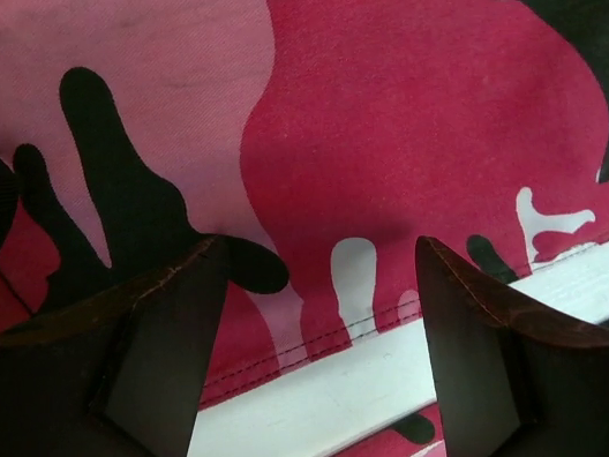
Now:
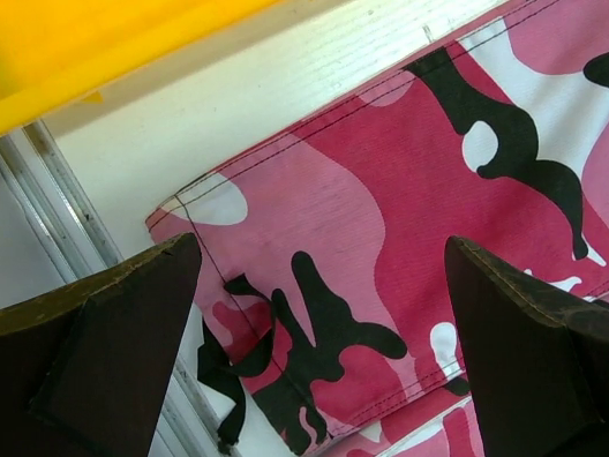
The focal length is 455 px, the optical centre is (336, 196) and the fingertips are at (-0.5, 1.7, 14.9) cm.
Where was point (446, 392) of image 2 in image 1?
[401, 439]
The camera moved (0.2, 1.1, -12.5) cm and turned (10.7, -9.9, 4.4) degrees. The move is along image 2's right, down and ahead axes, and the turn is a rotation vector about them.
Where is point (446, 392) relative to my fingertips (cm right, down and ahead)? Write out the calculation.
Match in image 1: (401, 439)
Lens distortion: small
Corrected for the turn = (401, 439) rotated by (-10.7, 9.9, -4.4) degrees = (525, 568)
Parallax in y = 568 - 392 = 176 px
Pixels from centre = 568 - 196 = 372 px
Depth = (focal length * move down - pixels from centre * move ahead) / parallax = (455 * 1.1 - 372 * (-12.5)) / 176 = (500.5 - (-4650)) / 176 = 5150.5 / 176 = 29.3 cm
Right of the camera ≈ 7.2 cm
Down from the camera ≈ 12.8 cm
Offset = (right, down, depth) - fingertips = (7.2, 12.8, 29.3) - (-0.5, 1.7, 14.9) = (7.7, 11.1, 14.4) cm
If I closed now, would that point be between the fingertips? no
